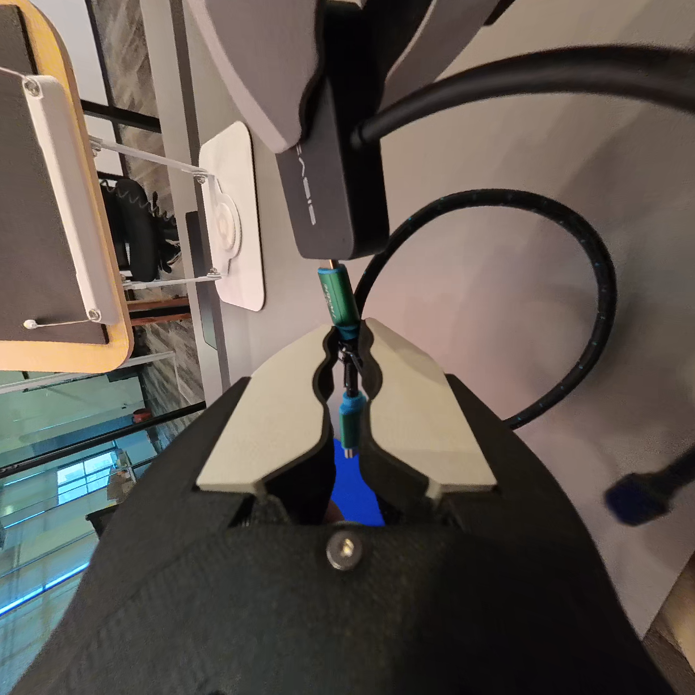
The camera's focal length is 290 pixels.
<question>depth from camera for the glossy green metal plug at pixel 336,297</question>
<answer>around 12.3 centimetres</answer>
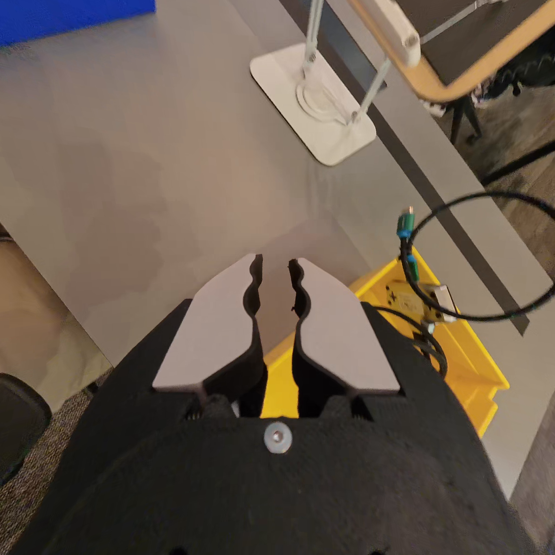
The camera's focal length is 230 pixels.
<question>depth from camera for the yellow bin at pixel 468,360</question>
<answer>around 31.1 centimetres</answer>
